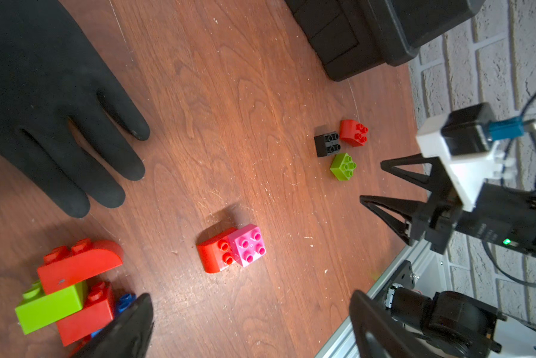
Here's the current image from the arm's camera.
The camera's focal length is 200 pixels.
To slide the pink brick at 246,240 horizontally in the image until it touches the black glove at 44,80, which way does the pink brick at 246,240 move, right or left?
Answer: Left
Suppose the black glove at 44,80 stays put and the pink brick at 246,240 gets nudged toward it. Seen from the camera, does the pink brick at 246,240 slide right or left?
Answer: Left
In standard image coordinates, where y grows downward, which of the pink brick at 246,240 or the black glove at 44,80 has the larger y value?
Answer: The pink brick
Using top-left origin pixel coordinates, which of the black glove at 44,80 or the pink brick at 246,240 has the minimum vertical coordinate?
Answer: The black glove
